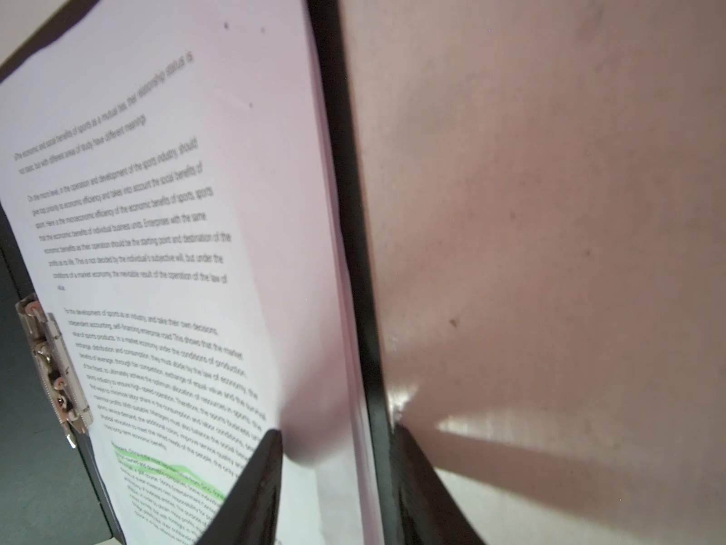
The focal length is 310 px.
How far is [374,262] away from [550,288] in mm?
40

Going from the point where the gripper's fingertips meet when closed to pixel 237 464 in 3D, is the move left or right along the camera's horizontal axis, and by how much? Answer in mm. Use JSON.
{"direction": "left", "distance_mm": 42}

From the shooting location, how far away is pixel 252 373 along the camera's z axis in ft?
0.344

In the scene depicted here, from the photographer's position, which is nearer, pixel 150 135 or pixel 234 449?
pixel 150 135

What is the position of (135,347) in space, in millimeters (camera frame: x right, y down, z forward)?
(-104, 32, 130)

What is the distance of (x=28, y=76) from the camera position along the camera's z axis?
113mm

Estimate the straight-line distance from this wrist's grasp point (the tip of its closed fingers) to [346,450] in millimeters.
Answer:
9

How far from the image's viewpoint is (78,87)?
0.100m

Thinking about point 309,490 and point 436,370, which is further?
point 309,490

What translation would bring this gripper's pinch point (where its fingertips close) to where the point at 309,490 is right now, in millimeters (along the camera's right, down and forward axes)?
(-9, 26, 19)

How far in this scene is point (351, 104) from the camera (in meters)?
0.072

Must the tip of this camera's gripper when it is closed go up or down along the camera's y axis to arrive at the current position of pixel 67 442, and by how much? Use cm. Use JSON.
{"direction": "down", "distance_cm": 7.9}

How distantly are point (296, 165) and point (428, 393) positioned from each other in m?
0.068

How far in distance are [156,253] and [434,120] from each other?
10.0 cm

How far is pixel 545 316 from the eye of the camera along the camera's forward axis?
0.234ft

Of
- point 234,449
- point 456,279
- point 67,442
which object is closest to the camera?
point 456,279

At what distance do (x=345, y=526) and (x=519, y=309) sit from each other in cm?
9.5

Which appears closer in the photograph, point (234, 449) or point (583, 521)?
point (583, 521)

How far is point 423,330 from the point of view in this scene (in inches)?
3.28

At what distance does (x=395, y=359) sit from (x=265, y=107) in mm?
72

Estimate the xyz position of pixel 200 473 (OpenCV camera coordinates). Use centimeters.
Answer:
(-7.7, 8.9, 13.7)

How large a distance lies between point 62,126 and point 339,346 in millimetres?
138

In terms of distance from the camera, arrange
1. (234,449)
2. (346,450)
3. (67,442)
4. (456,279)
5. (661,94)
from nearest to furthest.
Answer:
(661,94), (456,279), (346,450), (234,449), (67,442)

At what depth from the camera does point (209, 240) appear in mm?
91

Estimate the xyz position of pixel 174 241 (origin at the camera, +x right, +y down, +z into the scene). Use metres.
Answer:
(-0.065, -0.010, 0.098)

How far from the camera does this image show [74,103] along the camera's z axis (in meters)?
0.103

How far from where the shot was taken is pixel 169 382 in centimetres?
12.6
